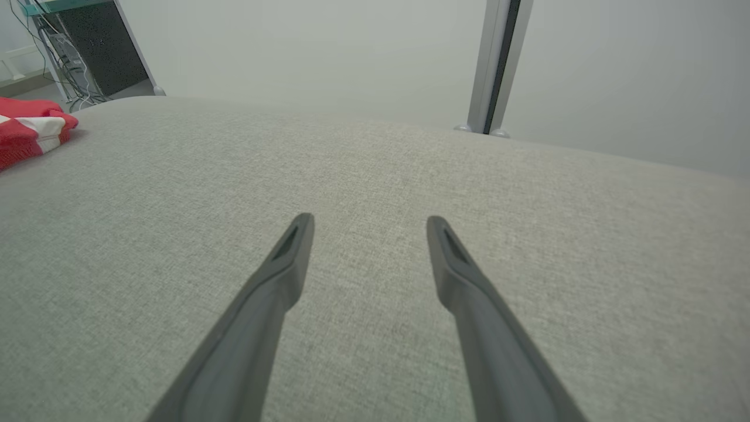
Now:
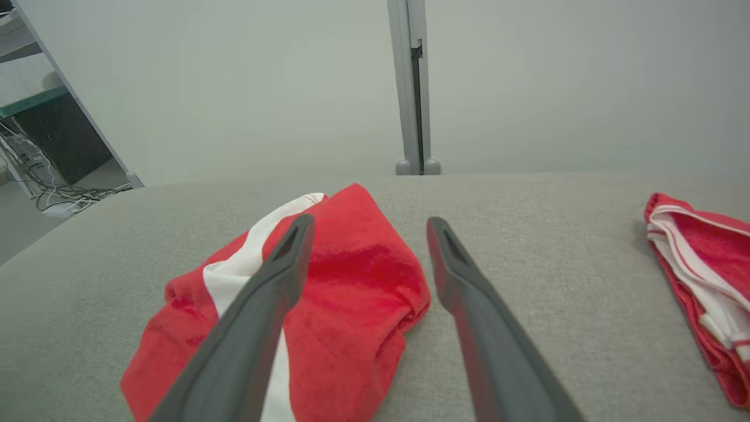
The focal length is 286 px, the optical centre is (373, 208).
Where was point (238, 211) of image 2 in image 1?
[253, 133]
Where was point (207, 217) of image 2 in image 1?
[214, 132]
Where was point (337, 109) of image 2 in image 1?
[398, 44]
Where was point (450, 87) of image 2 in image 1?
[554, 36]
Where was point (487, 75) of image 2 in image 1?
[609, 29]
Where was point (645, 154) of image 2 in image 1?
out of view
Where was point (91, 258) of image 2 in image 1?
[63, 155]
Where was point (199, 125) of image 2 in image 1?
[235, 41]
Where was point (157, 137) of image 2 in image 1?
[188, 50]
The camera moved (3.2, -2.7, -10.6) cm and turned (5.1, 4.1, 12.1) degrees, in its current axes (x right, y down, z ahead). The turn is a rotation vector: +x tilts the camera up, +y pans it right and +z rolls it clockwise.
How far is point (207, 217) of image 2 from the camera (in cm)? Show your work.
Match in image 1: (214, 132)
Lens distortion: small
Without the rotation = (214, 132) rotated by (-5.1, -4.1, -12.1) degrees = (178, 194)
Parallax in x = 178 - 207 = -29 px
Pixels from centre = 178 - 373 = -195 px
Depth = (focal length * move right - pixels from centre * move ahead) / parallax = (286 * 3.2 - (-195) * (-10.6)) / (-29) = (915.2 - 2067) / (-29) = -1151.8 / (-29) = 39.7 cm
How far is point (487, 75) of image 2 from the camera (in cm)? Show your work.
Match in image 1: (609, 29)
Lens distortion: too large to triangulate
Estimated depth ~ 54.0 cm
